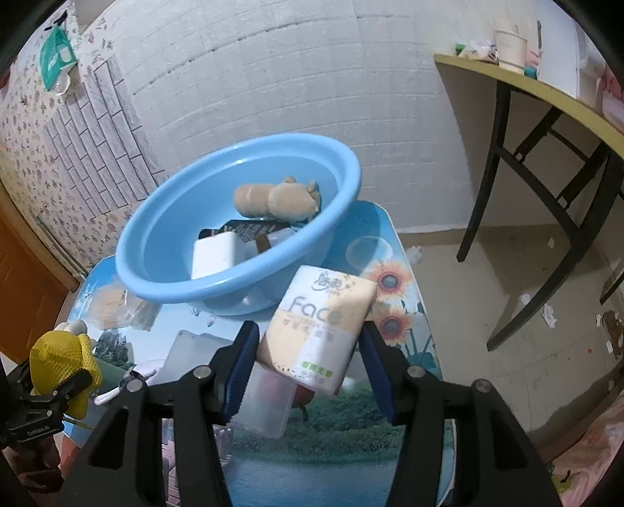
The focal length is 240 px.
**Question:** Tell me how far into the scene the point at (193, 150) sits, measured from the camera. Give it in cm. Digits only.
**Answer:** 63.0

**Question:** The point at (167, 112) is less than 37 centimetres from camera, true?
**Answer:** No.

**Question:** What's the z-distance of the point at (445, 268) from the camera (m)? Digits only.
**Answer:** 0.834

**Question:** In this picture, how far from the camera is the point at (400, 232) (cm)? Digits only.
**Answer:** 87.2

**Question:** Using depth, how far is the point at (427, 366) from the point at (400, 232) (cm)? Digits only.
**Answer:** 78.8

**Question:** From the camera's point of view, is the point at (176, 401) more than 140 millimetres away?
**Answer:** No.

